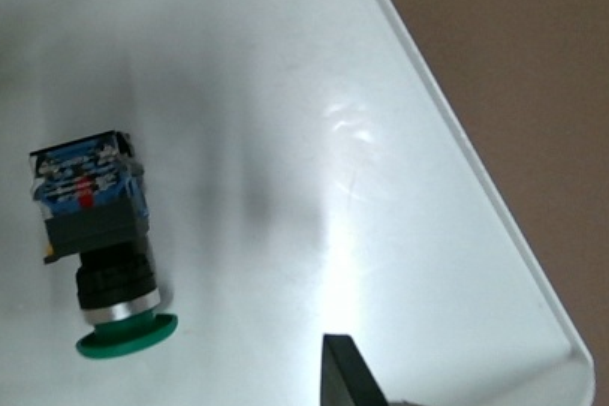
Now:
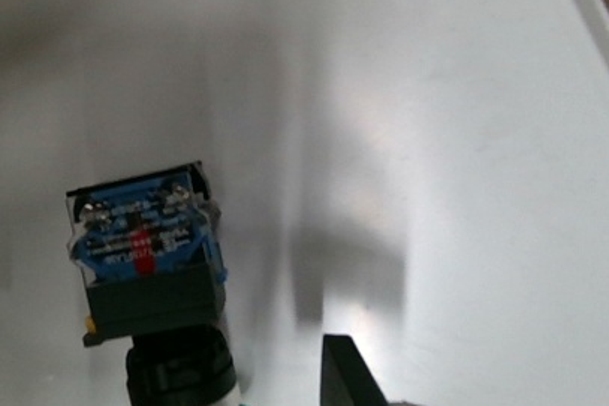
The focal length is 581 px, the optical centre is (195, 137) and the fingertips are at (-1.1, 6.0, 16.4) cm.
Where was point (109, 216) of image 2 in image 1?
[60, 168]
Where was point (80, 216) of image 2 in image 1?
[39, 170]
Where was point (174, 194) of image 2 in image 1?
[105, 150]
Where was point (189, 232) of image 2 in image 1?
[116, 177]
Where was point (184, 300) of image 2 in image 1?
[114, 224]
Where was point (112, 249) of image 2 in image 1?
[63, 191]
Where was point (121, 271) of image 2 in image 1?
[69, 207]
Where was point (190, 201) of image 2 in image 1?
[117, 156]
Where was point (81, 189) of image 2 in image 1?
[40, 150]
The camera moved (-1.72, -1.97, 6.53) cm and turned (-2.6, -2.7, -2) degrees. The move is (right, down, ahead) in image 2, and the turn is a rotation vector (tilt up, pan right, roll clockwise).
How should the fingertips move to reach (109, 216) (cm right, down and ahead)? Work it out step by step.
Same point in image 1: (60, 168)
Lens distortion: small
With the camera's turn undone = (60, 168) rotated by (2.6, 2.7, 2) degrees = (88, 137)
Disparity in y = 137 - 216 = -79 px
Pixels from centre = 137 - 137 = 0 px
Depth = (focal length * move down - pixels from centre * move ahead) / disparity = (581 * (-1.97) - 0 * 6.53) / (-79) = (-1144.57 - 0) / (-79) = -1144.57 / (-79) = 14.5 cm
Right of the camera = (x - centre x) * depth / focal length = (109 - 195) * 14.5 / 581 = -2.1 cm
Down from the camera = (y - centre y) * depth / focal length = (216 - 137) * 14.5 / 581 = 2.0 cm
From the fingertips = (right, down, depth) - fingertips = (-2.1, 2.0, 14.5) - (-1.1, 6.0, 16.4) = (-1.0, -4.0, -1.9) cm
Would the fingertips close on that exact spot? no
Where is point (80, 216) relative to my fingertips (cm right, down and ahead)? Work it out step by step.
Same point in image 1: (39, 170)
Lens distortion: small
With the camera's turn undone = (39, 170) rotated by (2.6, 2.7, 2) degrees = (68, 138)
Disparity in y = 138 - 216 = -78 px
Pixels from centre = 138 - 137 = 1 px
Depth = (focal length * move down - pixels from centre * move ahead) / disparity = (581 * (-1.97) - 1 * 6.53) / (-78) = (-1144.57 - 6.53) / (-78) = -1151.1 / (-78) = 14.8 cm
Right of the camera = (x - centre x) * depth / focal length = (80 - 195) * 14.8 / 581 = -2.9 cm
Down from the camera = (y - centre y) * depth / focal length = (216 - 137) * 14.8 / 581 = 2.0 cm
From the fingertips = (right, down, depth) - fingertips = (-2.9, 2.0, 14.8) - (-1.1, 6.0, 16.4) = (-1.8, -4.0, -1.6) cm
Would the fingertips close on that exact spot? no
